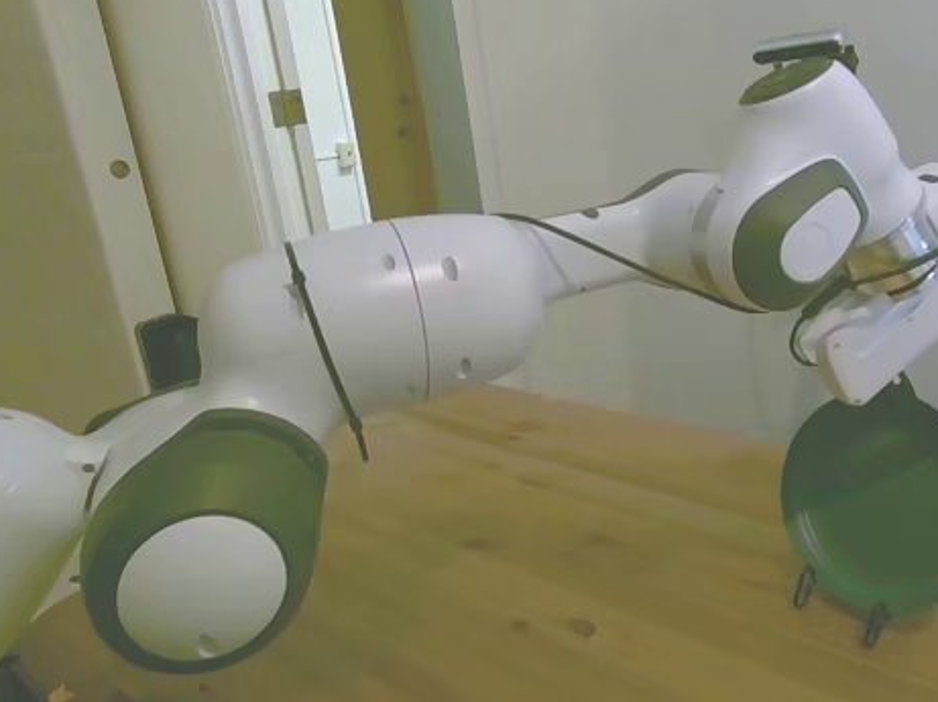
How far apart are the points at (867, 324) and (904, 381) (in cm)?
7.1
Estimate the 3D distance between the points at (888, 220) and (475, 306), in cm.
31.2
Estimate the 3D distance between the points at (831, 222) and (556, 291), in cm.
19.4
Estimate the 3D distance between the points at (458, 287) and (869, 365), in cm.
35.8
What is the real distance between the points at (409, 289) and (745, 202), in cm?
22.9
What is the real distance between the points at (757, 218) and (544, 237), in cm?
14.8
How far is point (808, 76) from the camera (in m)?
0.534
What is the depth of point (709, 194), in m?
0.563
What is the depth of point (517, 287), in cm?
46.0
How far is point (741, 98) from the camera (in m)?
0.568
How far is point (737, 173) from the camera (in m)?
0.544
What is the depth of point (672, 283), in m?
0.621
